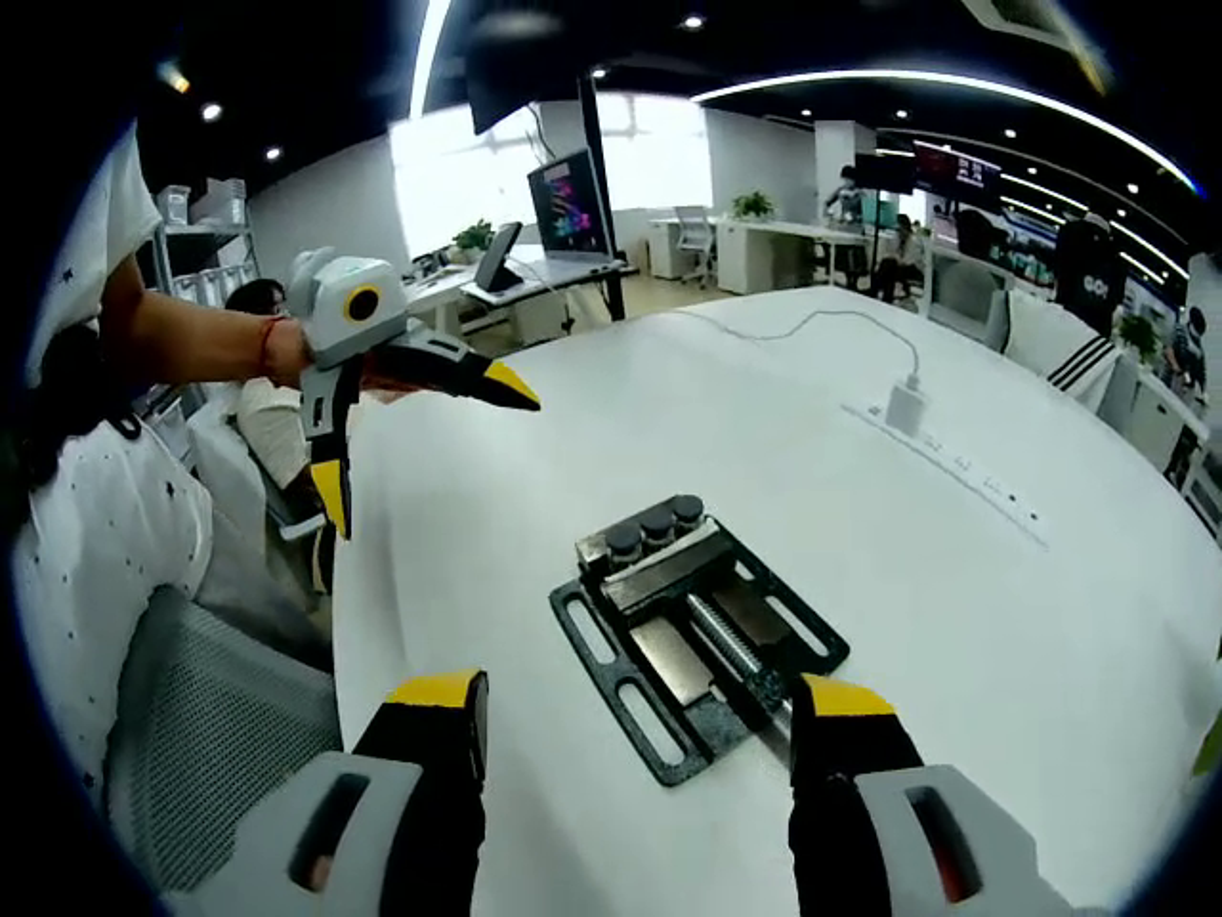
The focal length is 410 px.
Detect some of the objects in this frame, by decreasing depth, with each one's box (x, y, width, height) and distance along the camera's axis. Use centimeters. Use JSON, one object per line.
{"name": "white office desk", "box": [647, 216, 75, 63], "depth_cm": 384.9}
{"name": "gray mesh chair", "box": [674, 206, 42, 82], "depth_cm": 345.1}
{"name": "green potted plant", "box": [731, 191, 44, 29], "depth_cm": 304.7}
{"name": "white office desk", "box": [716, 220, 157, 74], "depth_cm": 302.6}
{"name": "green potted plant", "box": [453, 220, 42, 44], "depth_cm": 244.3}
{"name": "white office desk", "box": [403, 243, 225, 95], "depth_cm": 164.1}
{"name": "computer monitor", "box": [529, 149, 82, 109], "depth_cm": 68.0}
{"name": "computer monitor", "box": [474, 222, 49, 70], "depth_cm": 67.8}
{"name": "white power adapter", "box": [884, 373, 44, 64], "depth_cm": 36.2}

